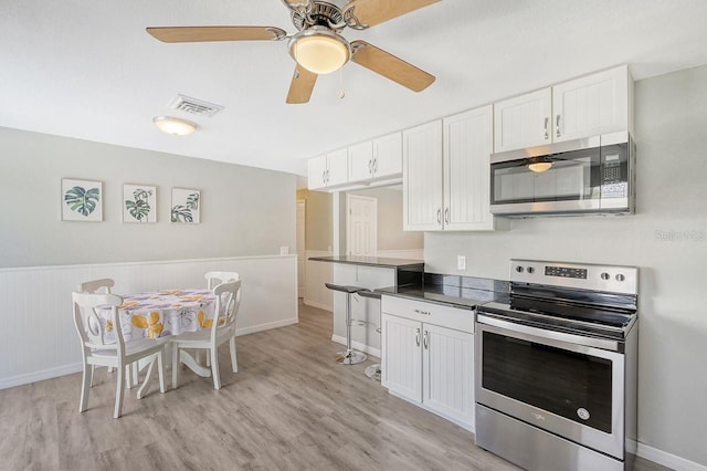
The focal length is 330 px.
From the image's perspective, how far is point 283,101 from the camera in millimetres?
2461

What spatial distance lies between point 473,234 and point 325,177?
1862 millimetres

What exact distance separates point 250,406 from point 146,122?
2.62 metres

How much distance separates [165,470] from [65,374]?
2243 millimetres

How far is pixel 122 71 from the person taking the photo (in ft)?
6.63

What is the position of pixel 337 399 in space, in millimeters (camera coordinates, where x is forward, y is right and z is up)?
(2748, -135, -1385)

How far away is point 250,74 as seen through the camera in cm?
207

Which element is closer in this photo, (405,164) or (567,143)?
(567,143)

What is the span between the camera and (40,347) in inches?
125

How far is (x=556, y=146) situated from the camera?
2.06 metres

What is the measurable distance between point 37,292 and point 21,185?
1043 millimetres

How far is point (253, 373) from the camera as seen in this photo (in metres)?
3.27

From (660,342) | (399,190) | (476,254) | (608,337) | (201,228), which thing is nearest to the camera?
(608,337)

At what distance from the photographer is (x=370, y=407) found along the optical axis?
2.62 m

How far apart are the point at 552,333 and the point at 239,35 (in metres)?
2.16

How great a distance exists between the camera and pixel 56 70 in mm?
2006

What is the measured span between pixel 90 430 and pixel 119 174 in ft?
8.48

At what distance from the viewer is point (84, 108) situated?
2.60m

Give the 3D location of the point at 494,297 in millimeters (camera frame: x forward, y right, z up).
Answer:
(2525, 1093, -484)

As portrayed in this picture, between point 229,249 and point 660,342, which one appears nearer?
point 660,342

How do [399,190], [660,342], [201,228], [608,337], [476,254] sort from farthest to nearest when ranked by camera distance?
[399,190], [201,228], [476,254], [660,342], [608,337]

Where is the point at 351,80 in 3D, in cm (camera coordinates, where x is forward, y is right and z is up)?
(212, -1, 101)

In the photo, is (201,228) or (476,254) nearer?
(476,254)
